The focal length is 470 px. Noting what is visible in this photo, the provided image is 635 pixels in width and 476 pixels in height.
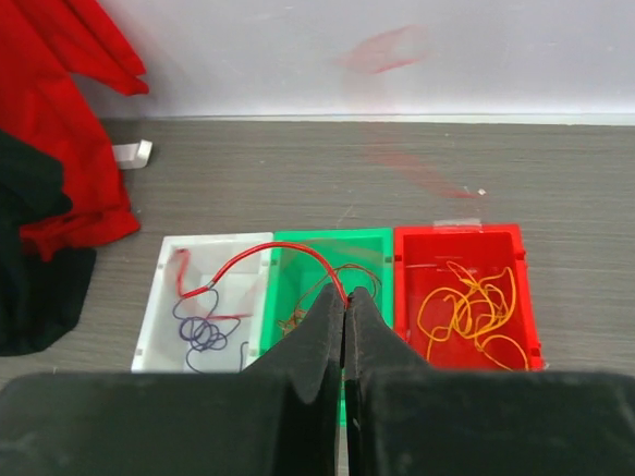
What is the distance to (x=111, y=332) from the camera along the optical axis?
0.559 meters

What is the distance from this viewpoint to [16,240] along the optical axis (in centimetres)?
46.1

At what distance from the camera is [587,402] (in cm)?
3.2

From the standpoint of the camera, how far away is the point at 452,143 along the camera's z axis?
1.927 feet

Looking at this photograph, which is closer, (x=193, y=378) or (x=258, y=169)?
(x=193, y=378)

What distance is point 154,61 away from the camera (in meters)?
0.634

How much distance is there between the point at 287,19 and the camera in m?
0.542

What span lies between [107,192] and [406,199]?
381mm

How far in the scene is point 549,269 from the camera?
485 millimetres

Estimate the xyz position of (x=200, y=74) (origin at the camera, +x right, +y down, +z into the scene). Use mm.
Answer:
(-154, -219, 642)

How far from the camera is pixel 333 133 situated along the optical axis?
0.634 m

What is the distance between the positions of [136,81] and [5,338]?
13.33 inches

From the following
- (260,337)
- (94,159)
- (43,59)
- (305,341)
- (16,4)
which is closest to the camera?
(305,341)

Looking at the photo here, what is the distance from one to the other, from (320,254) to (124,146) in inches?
13.94

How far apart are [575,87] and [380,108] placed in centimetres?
24.6

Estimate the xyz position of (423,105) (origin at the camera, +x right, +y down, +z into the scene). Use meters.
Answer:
(0.142, -0.177, 0.620)

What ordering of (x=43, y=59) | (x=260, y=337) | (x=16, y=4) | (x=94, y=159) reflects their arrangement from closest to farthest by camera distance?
(x=260, y=337) < (x=16, y=4) < (x=43, y=59) < (x=94, y=159)

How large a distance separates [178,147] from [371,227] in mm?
310

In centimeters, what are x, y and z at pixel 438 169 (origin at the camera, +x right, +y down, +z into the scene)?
(15.0, -8.5, 57.4)

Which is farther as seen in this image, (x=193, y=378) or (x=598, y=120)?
(x=598, y=120)

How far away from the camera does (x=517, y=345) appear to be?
1.285 ft

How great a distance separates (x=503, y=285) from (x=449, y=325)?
0.222 feet

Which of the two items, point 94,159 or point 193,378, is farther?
point 94,159
